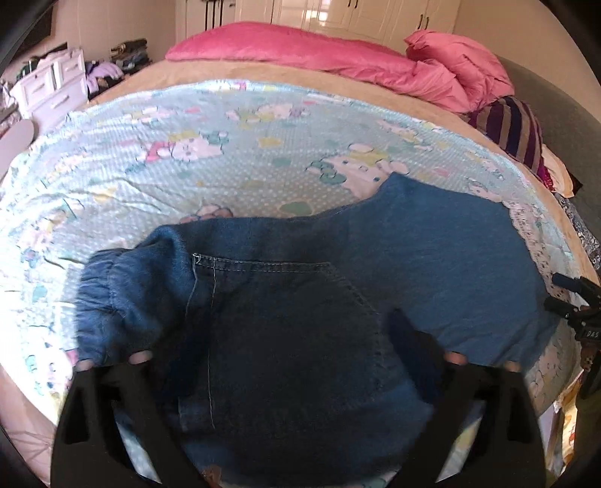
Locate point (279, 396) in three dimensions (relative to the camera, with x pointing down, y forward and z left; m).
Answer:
(0.077, 0.101, 0.010)

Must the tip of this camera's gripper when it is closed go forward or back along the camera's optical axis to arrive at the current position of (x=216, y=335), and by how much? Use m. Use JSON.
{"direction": "back", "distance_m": 0.019}

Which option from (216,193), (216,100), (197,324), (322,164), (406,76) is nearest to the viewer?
(197,324)

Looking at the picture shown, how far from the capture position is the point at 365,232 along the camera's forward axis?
0.580 ft

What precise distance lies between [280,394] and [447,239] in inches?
7.71

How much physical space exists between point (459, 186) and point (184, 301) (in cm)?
37.5

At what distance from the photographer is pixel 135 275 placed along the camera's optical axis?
0.329 feet

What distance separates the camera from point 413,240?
0.18 meters

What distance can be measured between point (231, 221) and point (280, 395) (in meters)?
0.11

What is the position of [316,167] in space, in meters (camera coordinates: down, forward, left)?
(-0.088, 0.246, -0.020)

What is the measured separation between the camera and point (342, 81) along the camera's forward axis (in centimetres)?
55.9

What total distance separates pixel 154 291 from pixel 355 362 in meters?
0.12

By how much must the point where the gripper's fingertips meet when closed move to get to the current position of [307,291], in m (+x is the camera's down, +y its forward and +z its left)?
(-0.008, 0.011, -0.006)

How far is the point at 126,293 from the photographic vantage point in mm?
94

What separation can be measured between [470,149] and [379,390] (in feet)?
1.81

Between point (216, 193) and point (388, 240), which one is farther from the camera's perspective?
point (216, 193)

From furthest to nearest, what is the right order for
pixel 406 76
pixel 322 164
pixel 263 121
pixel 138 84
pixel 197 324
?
pixel 406 76 > pixel 138 84 > pixel 263 121 > pixel 322 164 > pixel 197 324

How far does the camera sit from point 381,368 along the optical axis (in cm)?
11.6

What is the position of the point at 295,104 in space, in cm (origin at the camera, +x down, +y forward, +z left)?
(-26.1, 36.3, 0.5)

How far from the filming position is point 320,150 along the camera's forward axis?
0.883ft

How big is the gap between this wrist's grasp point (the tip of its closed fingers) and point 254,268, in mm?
35

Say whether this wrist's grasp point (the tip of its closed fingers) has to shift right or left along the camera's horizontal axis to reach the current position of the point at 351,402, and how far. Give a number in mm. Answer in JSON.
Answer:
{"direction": "right", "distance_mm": 29}

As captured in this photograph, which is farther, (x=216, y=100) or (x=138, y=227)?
(x=216, y=100)

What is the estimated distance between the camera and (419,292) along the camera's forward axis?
153mm

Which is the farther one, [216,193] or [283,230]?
[216,193]

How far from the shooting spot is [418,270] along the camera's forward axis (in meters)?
0.17

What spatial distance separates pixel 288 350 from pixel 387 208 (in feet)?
0.49
